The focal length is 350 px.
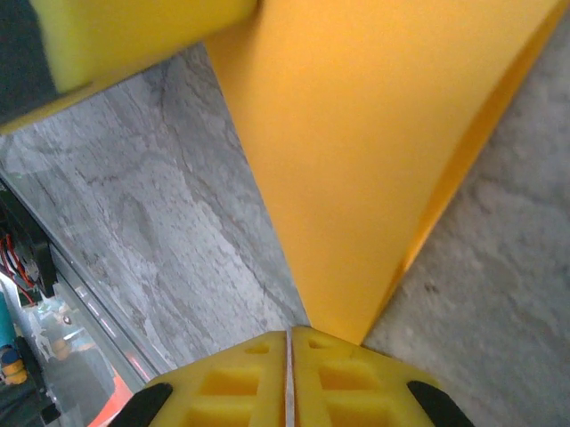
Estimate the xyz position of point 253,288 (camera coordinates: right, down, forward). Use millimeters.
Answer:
(-10, 22, 101)

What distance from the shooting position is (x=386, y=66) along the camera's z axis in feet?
0.178

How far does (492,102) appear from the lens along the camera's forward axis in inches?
1.85

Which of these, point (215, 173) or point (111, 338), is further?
point (111, 338)

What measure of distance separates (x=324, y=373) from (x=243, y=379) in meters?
0.017

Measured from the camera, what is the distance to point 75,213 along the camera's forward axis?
19.5cm

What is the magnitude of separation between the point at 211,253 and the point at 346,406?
0.065m

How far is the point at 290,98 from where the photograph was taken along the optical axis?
6.9cm

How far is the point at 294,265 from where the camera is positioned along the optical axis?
3.35 inches

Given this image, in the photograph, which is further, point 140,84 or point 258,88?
point 140,84

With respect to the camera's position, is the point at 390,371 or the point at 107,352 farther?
the point at 107,352

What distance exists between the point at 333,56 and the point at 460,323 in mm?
52

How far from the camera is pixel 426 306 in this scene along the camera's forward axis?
6.5 cm

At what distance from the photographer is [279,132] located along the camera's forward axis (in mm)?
75

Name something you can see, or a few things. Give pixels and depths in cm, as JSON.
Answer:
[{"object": "paper", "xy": [356, 178], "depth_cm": 6.5}]

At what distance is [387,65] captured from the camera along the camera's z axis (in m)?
0.054

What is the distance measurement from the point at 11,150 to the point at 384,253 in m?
0.290

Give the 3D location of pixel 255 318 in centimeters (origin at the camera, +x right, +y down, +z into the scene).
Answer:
(-0.9, 3.2, 10.6)
